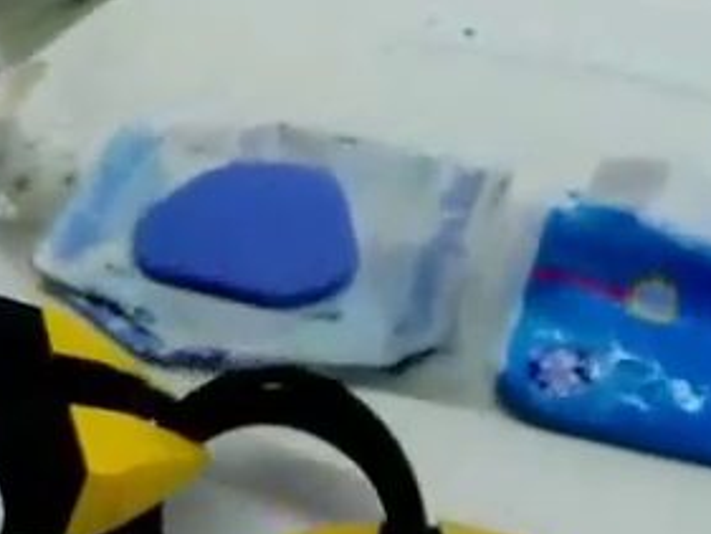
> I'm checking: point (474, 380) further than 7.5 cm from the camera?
yes
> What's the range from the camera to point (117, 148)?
roughly 27.2 cm
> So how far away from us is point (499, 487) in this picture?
roughly 15.2 cm
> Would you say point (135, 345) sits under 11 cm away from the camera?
no
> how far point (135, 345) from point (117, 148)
roughly 12.5 cm
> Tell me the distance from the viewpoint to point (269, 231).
roughly 22.5 cm
